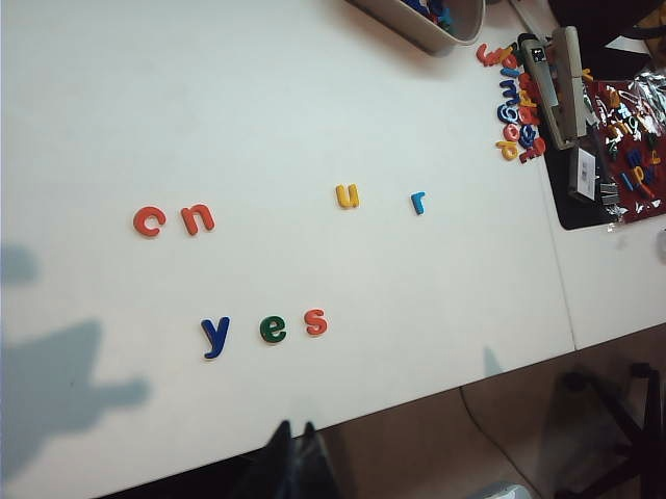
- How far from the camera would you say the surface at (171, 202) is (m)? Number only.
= 0.401
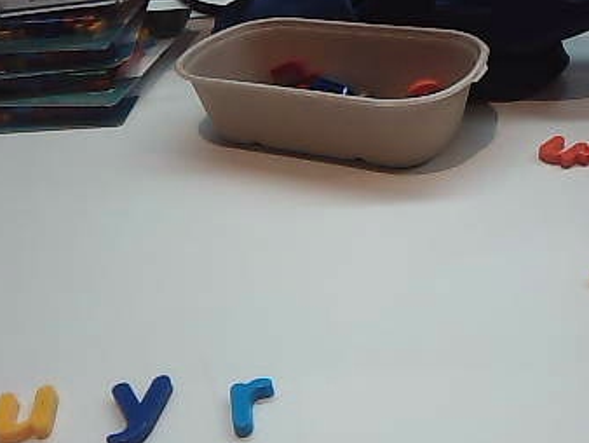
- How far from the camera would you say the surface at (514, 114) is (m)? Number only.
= 0.501
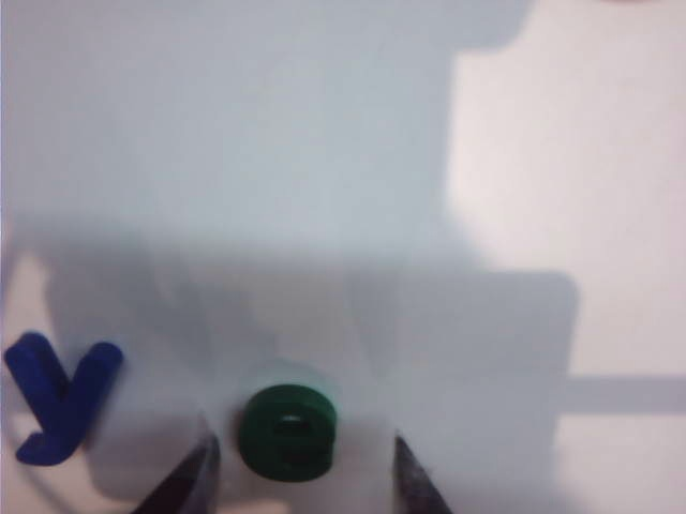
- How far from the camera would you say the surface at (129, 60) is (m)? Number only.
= 0.084
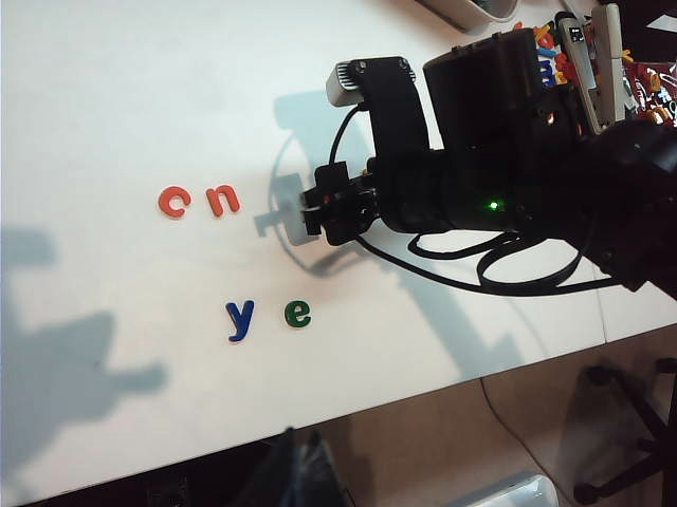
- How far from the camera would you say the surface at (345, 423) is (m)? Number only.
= 1.266
